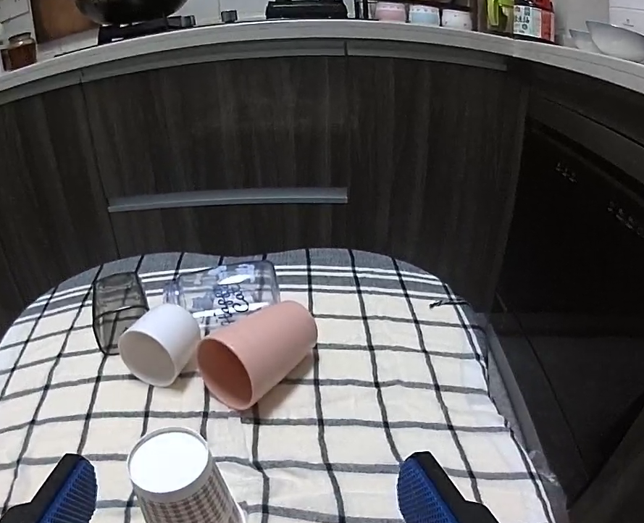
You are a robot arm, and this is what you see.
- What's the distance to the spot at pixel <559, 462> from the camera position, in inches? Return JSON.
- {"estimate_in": 27.7}
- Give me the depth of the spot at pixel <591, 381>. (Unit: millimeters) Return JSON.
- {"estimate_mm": 645}
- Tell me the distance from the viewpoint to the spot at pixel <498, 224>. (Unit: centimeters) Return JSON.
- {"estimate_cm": 105.0}
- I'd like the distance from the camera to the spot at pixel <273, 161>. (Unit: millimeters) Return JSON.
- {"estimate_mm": 991}
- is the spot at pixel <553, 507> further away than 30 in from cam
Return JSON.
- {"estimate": false}
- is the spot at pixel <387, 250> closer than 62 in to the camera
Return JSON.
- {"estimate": true}
